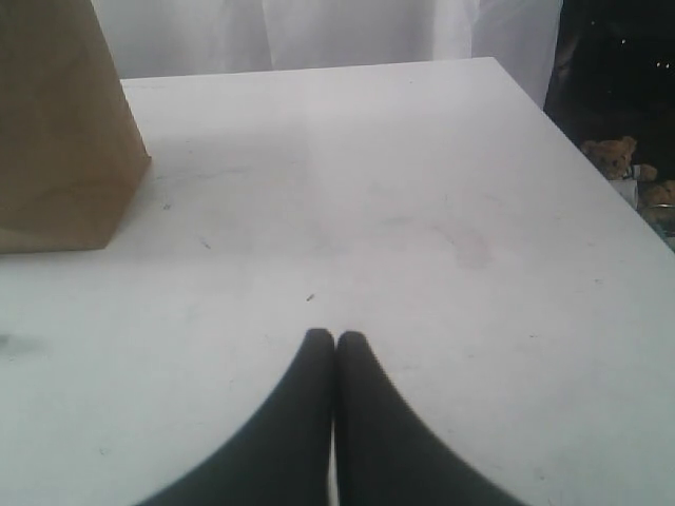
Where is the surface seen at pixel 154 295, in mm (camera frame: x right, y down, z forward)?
(-126, 43, 363)

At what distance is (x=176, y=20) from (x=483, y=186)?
52.5 cm

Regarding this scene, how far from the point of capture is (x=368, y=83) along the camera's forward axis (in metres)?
0.67

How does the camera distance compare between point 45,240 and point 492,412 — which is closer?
point 492,412

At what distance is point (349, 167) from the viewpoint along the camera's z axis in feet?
1.62

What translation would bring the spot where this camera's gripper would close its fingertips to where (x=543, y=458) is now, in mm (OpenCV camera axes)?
(99, 75, 130)

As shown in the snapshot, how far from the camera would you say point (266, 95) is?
0.66 meters

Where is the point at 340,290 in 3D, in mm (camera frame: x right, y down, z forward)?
(3, 39, 355)

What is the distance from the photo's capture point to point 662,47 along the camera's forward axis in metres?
1.74

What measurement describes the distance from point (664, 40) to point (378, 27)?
4.773ft

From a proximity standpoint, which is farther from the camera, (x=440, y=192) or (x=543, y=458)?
(x=440, y=192)

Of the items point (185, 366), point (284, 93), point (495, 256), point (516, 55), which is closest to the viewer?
point (185, 366)

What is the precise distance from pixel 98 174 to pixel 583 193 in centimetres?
39.4

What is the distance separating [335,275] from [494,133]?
265 mm

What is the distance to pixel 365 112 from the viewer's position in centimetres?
59.7

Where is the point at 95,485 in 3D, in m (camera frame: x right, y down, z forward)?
(-0.116, 0.122, 0.254)

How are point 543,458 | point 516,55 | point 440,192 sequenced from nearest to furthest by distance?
point 543,458
point 440,192
point 516,55

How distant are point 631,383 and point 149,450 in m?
0.26

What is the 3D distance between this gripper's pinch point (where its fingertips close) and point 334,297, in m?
0.23

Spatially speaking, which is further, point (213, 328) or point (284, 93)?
point (284, 93)

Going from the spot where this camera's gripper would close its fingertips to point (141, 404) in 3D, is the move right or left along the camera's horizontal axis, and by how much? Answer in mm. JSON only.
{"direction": "left", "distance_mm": 107}

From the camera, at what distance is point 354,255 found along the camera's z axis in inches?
15.12

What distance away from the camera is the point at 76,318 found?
350 mm

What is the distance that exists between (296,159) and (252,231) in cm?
12.2

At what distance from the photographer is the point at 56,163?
0.37m

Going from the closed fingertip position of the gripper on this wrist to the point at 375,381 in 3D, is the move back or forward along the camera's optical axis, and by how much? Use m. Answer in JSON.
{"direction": "back", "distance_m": 0.025}

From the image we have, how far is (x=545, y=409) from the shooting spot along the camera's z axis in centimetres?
27.1
